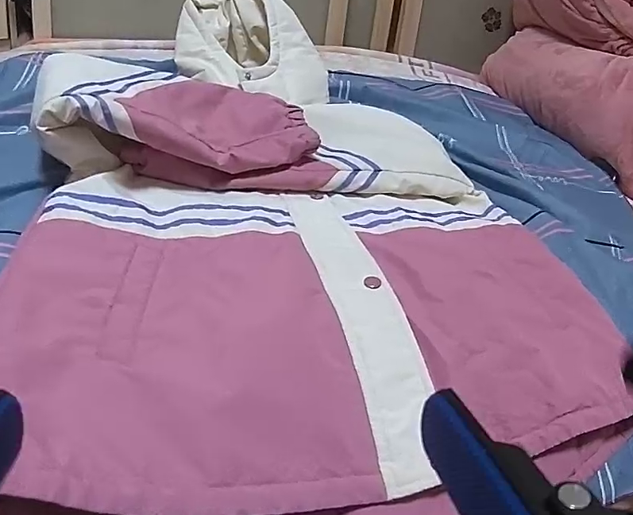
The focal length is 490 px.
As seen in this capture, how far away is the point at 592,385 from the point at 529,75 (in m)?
0.922

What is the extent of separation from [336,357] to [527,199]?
451 millimetres

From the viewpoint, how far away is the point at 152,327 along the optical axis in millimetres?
318

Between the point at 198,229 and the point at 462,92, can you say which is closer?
the point at 198,229

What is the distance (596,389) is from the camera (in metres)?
0.359

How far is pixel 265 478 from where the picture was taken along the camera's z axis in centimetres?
26.2

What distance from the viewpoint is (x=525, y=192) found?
2.149 feet

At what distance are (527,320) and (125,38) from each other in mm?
1154

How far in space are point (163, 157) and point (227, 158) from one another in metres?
0.067

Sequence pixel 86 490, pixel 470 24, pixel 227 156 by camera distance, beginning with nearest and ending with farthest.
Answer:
pixel 86 490, pixel 227 156, pixel 470 24

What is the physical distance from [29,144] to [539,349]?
23.98 inches

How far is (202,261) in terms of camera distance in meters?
0.395

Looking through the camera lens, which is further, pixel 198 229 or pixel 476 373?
pixel 198 229

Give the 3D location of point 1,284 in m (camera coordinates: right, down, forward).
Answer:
(-0.230, 0.021, 0.307)

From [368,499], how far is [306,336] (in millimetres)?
126

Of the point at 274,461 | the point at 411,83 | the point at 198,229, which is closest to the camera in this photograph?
the point at 274,461

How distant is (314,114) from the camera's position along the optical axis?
64.8 centimetres

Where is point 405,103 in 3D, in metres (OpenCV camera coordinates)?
(0.177, -0.289, 0.894)

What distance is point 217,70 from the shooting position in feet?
2.273

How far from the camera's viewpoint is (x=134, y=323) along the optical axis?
0.316m

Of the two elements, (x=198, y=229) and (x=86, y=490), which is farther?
(x=198, y=229)

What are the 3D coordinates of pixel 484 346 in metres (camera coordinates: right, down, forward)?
(0.139, 0.071, 0.378)

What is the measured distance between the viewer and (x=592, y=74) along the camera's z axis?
0.889 metres
